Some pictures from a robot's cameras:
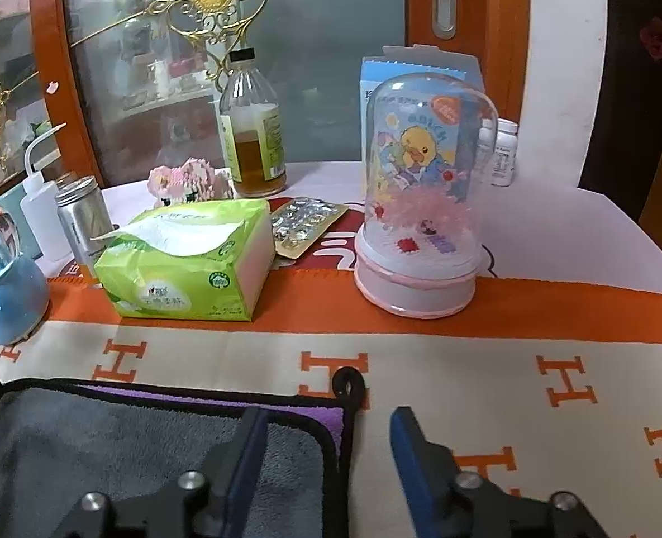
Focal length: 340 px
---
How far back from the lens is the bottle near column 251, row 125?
about 38.7 cm
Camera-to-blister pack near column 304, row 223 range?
about 36.8 cm
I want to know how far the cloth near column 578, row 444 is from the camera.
about 16.0 cm
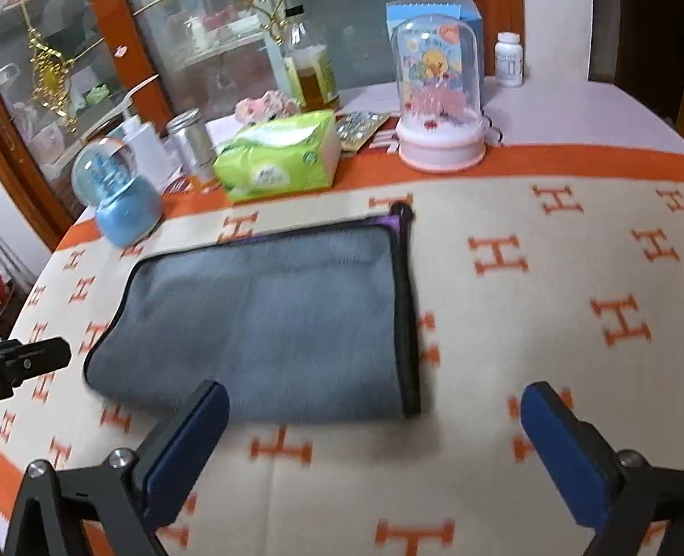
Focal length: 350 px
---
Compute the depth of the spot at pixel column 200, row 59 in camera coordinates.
about 62.7 cm
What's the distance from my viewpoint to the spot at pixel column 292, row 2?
about 53.0 cm
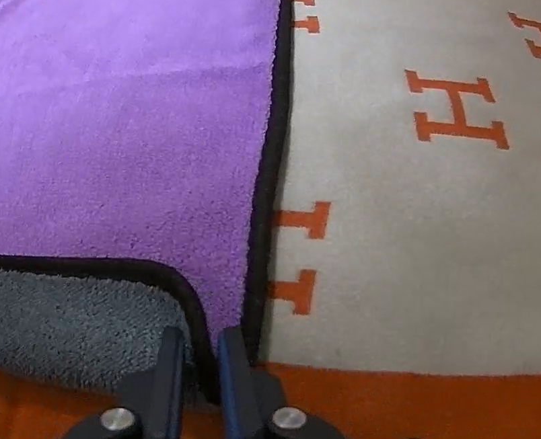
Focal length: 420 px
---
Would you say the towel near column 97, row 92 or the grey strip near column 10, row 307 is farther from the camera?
the towel
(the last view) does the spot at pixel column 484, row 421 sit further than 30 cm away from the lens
no
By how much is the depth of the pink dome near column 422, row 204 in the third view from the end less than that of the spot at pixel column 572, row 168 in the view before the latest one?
10.4 cm
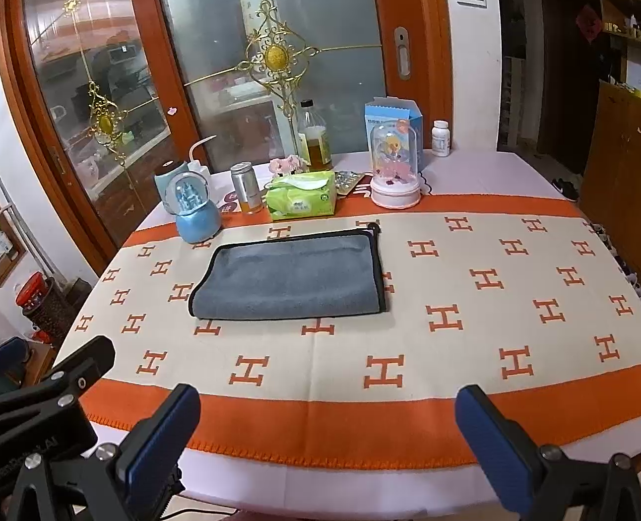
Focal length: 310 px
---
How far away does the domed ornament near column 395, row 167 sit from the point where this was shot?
about 57.1 cm
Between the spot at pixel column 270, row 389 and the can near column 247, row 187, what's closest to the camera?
the spot at pixel column 270, row 389
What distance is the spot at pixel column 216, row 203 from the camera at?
about 77.5 cm
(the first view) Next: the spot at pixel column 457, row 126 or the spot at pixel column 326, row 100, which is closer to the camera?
the spot at pixel column 457, row 126
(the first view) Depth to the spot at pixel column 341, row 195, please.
about 43.8 cm
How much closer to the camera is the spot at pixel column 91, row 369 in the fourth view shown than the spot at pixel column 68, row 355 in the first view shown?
12.9 cm
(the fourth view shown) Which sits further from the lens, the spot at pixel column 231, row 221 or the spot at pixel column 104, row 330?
the spot at pixel column 231, row 221
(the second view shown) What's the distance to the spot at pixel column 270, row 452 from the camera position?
about 21.3 cm
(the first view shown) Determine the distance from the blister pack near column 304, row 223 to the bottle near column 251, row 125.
about 14.6 cm
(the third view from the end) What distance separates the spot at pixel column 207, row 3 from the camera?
about 52.1 cm
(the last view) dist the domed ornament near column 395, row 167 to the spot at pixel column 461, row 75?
about 46.2 cm
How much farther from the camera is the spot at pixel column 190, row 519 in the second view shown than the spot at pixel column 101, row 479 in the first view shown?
4.3 cm
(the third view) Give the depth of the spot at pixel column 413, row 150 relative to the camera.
about 16.8 cm
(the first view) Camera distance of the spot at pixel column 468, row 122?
about 18.7 cm
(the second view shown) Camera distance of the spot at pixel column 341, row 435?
about 21.2 cm
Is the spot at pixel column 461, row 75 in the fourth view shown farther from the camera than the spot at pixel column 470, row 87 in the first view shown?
yes
